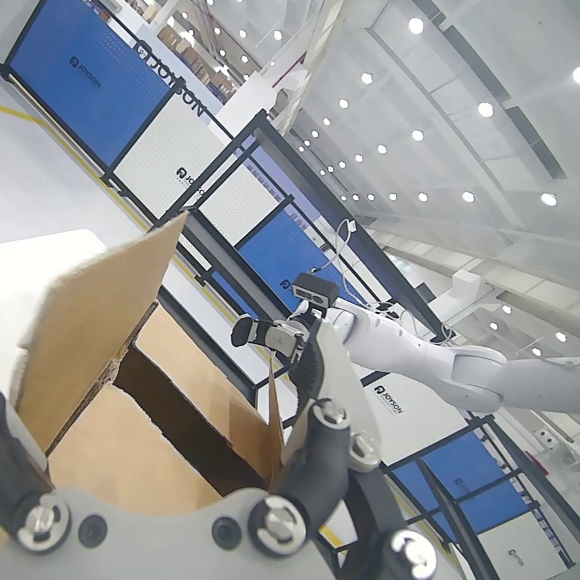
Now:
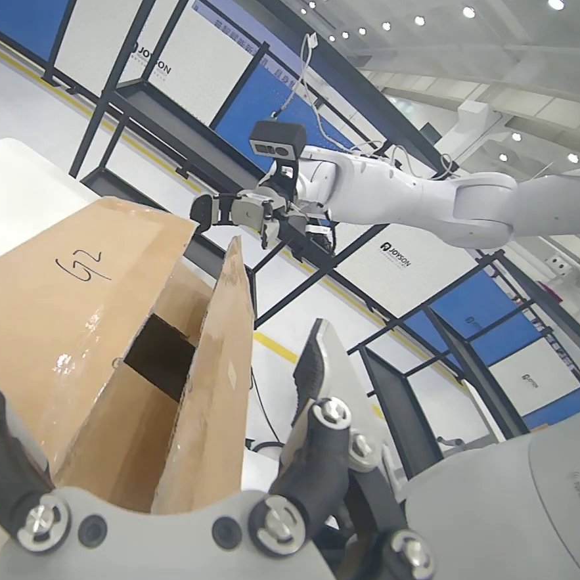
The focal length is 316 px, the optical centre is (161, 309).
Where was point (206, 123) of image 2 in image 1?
[233, 245]
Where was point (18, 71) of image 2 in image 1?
[82, 168]
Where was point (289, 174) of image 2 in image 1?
[317, 316]
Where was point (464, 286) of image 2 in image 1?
[454, 444]
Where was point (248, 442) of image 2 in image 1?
hidden
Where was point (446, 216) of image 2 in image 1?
[445, 377]
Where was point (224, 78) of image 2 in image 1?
[252, 214]
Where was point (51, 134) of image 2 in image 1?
[97, 224]
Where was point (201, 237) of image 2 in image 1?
[214, 343]
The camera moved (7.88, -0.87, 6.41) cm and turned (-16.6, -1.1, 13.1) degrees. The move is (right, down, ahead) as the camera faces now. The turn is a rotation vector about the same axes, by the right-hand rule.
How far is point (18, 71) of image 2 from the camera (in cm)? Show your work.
Same point in image 1: (82, 168)
Lens distortion: too large to triangulate
Estimated depth ≈ 244.5 cm
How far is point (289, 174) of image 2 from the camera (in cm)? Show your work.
Same point in image 1: (317, 316)
Lens distortion: small
With the camera's turn undone = (317, 316) rotated by (16.6, 1.1, -13.1) degrees = (320, 183)
Parallax in x = 320 - 289 = 31 px
Pixels from centre = 320 - 161 = 159 px
Depth = (focal length * move right - pixels from centre * move ahead) / parallax = (316 * 7.88 - 159 * 6.41) / 31 = (2490.08 - 1019.19) / 31 = 1470.89 / 31 = 47.4 cm
